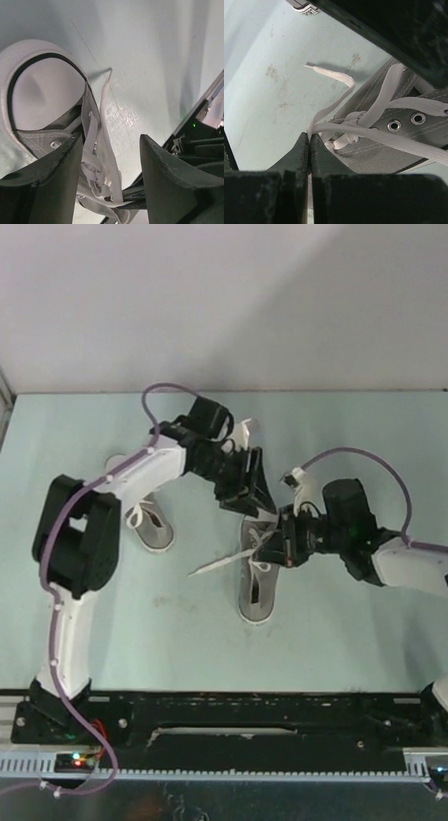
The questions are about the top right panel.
Could you check if the grey canvas at pixel (432, 122) is closer to the camera than 36 cm?
[A] Yes
[B] No
A
The spot at (328, 39) and the grey canvas at pixel (432, 122): distance?
[A] 16.6 cm
[B] 8.3 cm
[C] 33.3 cm
[D] 4.1 cm
A
How far is the spot at (346, 130) from where the picture was taken?
[A] 14.8 cm
[B] 23.8 cm
A
Where along the depth axis is the spot at (412, 197), counting from the camera?
[A] 3.3 cm
[B] 1.5 cm
A
how much further back is the spot at (328, 39) compared to the spot at (324, 9)
[A] 19.2 cm
[B] 33.6 cm
A
Report the depth value at the spot at (409, 178).
[A] 0.9 cm
[B] 1.8 cm
[C] 3.5 cm
[D] 6.7 cm
C
Measured from the camera, is the spot at (393, 122) farther than the spot at (295, 128)?
[A] No
[B] Yes
A
